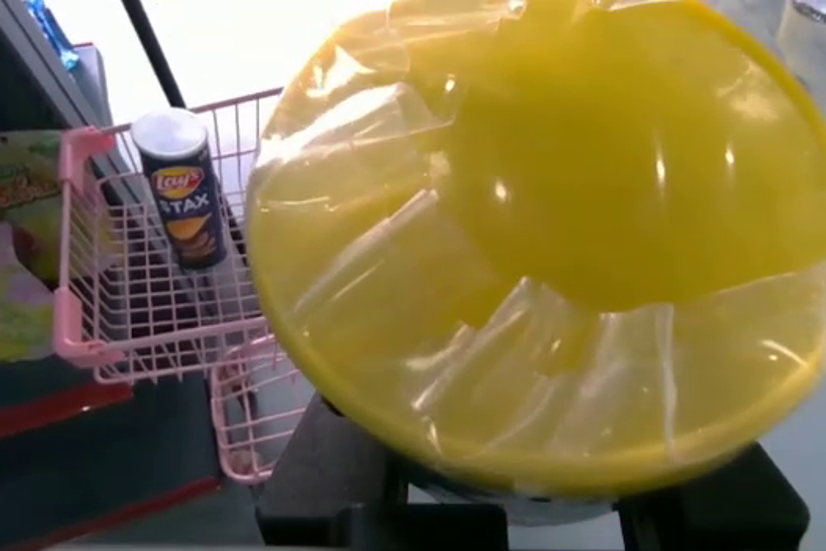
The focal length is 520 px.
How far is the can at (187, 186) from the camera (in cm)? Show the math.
Physical span ≈ 6.5 cm
Edge pixels: (154, 198), (215, 178)
Apparent span = sqrt((215 - 154)^2 + (198 - 178)^2) = 64 px
Distance from the camera = focal length * physical span / apparent span = 520 * 6.5 / 64 = 52.8 cm
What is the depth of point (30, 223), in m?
0.66
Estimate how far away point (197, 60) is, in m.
1.75
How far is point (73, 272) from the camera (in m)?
0.54
